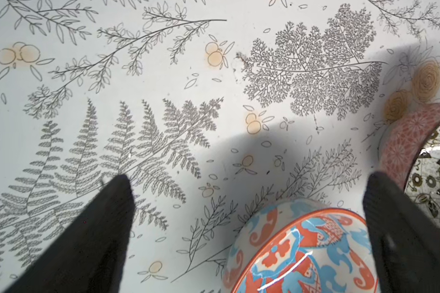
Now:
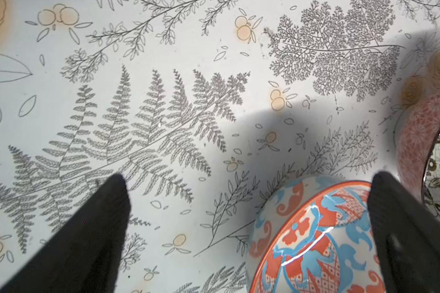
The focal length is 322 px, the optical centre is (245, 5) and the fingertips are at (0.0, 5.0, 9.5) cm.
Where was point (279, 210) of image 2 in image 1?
[252, 239]
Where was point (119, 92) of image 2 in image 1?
[86, 126]
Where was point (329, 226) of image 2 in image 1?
[310, 247]
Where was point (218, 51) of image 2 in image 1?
[189, 79]
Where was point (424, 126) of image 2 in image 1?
[404, 146]
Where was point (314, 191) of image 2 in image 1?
[288, 220]
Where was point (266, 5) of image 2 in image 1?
[238, 30]
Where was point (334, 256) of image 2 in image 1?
[315, 277]
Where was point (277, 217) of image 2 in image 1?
[250, 247]
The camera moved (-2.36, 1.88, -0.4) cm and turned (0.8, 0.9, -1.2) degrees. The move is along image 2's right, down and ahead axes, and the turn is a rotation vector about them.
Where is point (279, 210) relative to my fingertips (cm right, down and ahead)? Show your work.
Same point in image 1: (252, 239)
Lens distortion: small
Corrected for the turn = (252, 239) rotated by (-0.8, -0.9, 1.2) degrees = (242, 246)
Disparity in x = 242 − 279 = -37 px
Pixels from centre = 242 − 245 = -3 px
Depth = (focal length × move right − pixels from centre × move ahead) / disparity = (322 × (-2.36) − (-3) × (-0.4)) / (-37) = (-759.92 − 1.2) / (-37) = -761.12 / (-37) = 20.6 cm
Right of the camera ≈ 2.2 cm
Down from the camera ≈ 12.3 cm
From the fingertips = (right, down, depth) − fingertips = (2.2, 12.3, 20.6) − (0.0, 5.0, 9.5) = (2.2, 7.3, 11.1) cm
Between the fingers? no
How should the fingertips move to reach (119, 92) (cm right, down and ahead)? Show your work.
Same point in image 1: (86, 126)
Lens distortion: small
Corrected for the turn = (86, 126) rotated by (-0.8, -0.9, 1.2) degrees = (76, 129)
Disparity in x = 76 − 119 = -43 px
Pixels from centre = 76 − 245 = -169 px
Depth = (focal length × move right − pixels from centre × move ahead) / disparity = (322 × (-2.36) − (-169) × (-0.4)) / (-43) = (-759.92 − 67.6) / (-43) = -827.52 / (-43) = 19.2 cm
Right of the camera ≈ -7.6 cm
Down from the camera ≈ 4.9 cm
From the fingertips = (right, down, depth) − fingertips = (-7.6, 4.9, 19.2) − (0.0, 5.0, 9.5) = (-7.6, -0.1, 9.7) cm
Between the fingers? no
